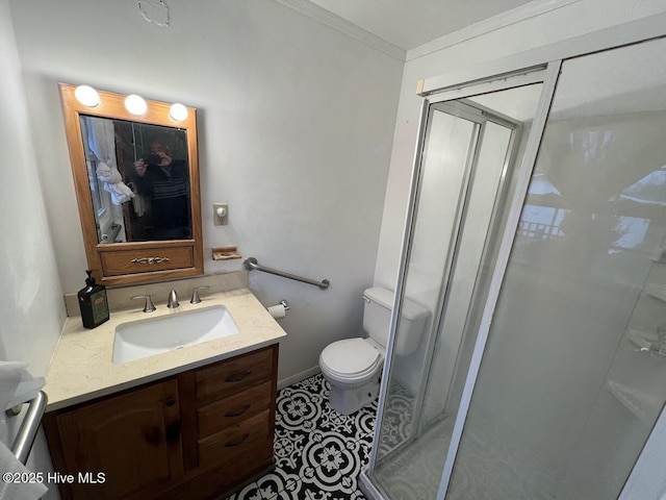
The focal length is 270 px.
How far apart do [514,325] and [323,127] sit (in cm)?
149

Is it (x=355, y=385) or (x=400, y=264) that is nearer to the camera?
(x=400, y=264)

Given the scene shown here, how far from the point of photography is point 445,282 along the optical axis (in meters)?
1.57

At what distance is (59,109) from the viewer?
103 cm

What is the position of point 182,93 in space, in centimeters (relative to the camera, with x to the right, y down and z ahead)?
(-70, -73, 124)

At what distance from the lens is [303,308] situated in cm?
192

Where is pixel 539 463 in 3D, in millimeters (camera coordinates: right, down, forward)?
(952, 981, 1222)

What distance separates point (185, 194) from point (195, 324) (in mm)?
664

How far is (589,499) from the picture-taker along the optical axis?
3.38ft

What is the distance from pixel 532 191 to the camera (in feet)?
2.63

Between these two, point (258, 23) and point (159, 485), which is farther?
point (258, 23)

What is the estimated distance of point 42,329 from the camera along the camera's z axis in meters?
0.90

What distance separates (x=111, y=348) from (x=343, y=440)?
1376 mm

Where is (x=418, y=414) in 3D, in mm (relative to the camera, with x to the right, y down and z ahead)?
(539, 1030, 1665)

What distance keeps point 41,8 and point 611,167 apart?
84.6 inches

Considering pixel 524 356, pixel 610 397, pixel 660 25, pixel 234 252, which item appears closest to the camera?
pixel 660 25

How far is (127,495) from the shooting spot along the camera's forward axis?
3.36ft

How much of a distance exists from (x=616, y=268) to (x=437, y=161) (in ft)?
2.60

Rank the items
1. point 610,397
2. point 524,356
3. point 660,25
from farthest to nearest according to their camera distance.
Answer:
1. point 524,356
2. point 610,397
3. point 660,25

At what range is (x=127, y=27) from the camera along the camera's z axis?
3.55 feet

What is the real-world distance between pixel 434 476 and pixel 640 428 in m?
0.87

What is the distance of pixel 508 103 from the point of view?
44.4 inches

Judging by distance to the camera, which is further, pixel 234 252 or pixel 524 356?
pixel 234 252
